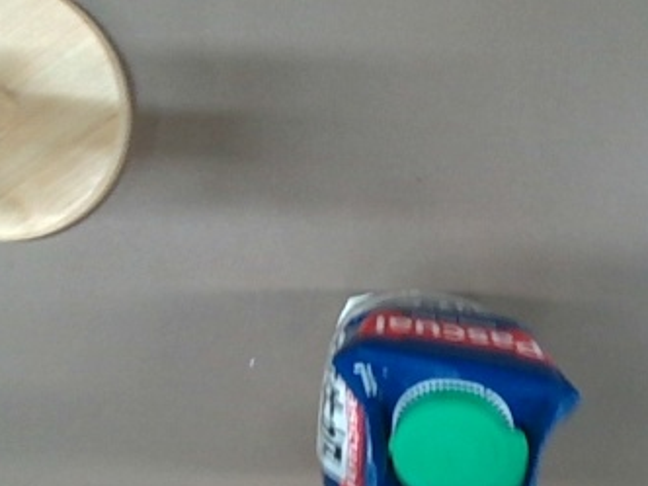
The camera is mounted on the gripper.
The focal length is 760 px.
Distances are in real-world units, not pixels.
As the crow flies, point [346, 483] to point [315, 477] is 191 mm.
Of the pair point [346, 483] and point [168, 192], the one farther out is point [168, 192].
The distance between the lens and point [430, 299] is 379 mm.
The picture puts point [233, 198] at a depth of 385 mm.
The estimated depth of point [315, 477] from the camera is 387 mm.
